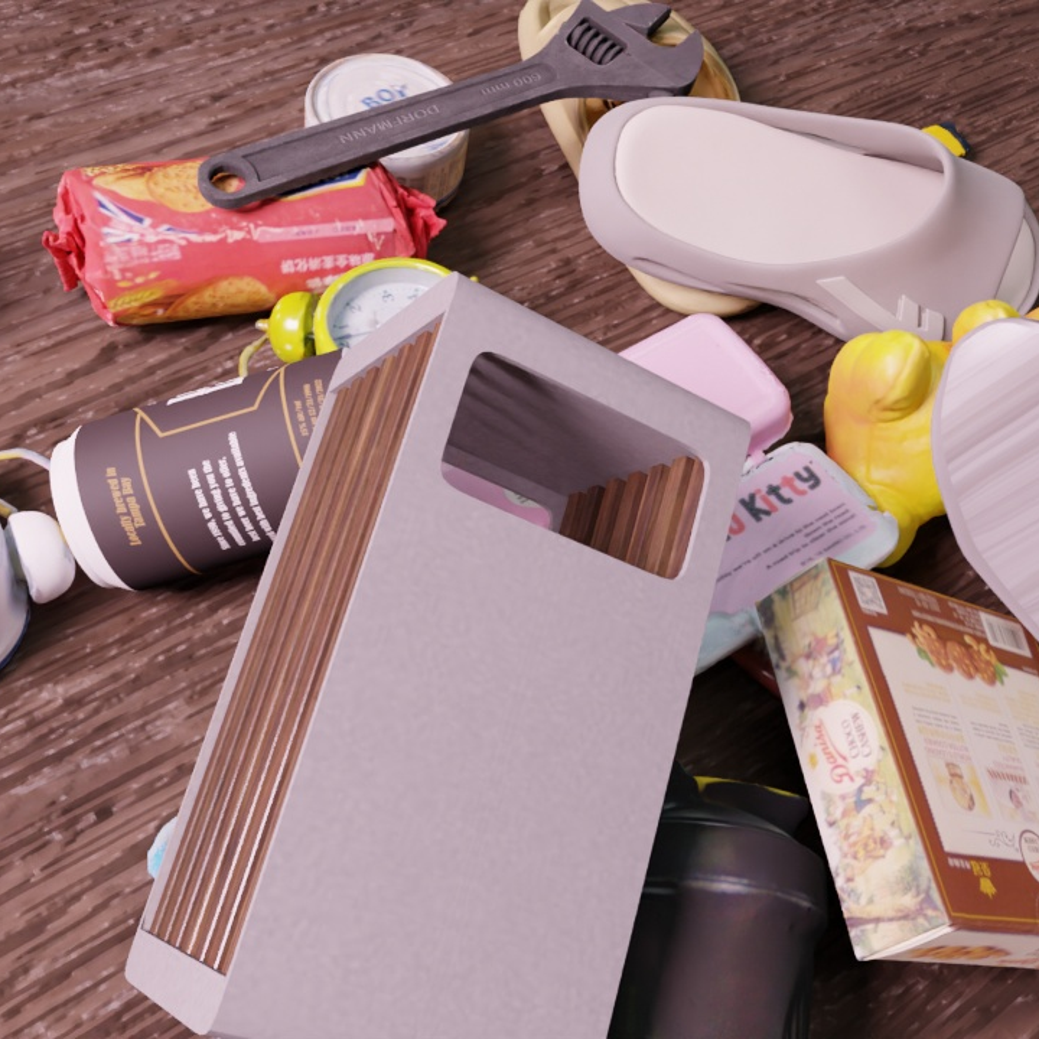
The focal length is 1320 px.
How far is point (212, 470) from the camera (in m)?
0.50
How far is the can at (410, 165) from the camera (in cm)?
69.7
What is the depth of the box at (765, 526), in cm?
57.2
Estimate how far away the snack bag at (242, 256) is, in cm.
62.4
